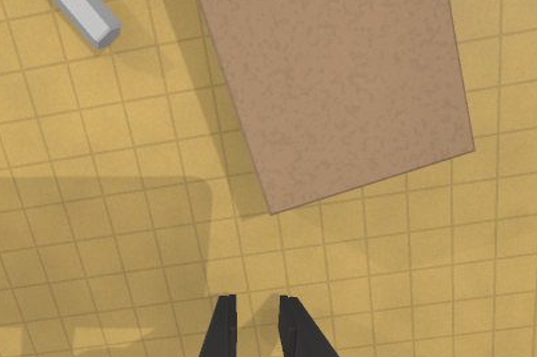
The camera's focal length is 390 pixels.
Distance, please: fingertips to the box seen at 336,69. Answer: Approximately 2.9 inches.
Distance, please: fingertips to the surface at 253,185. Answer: Approximately 1.6 inches.
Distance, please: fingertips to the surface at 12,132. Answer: Approximately 3.6 inches.
